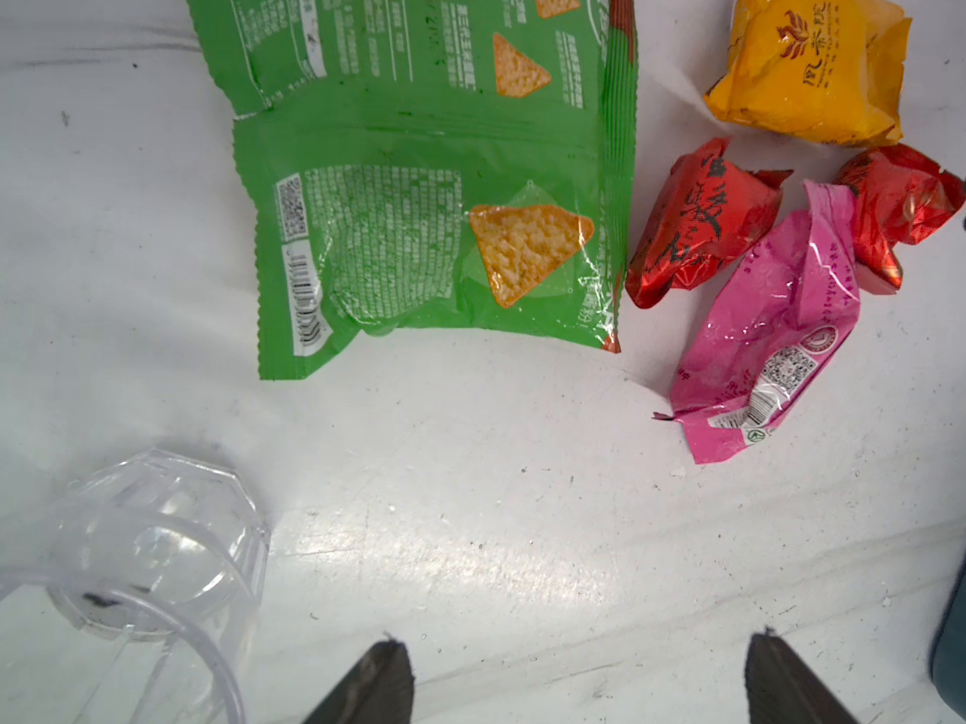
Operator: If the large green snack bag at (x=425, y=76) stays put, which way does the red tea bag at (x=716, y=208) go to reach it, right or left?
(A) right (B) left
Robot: B
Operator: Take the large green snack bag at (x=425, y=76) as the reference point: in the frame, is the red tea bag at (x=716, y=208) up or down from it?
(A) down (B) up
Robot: A
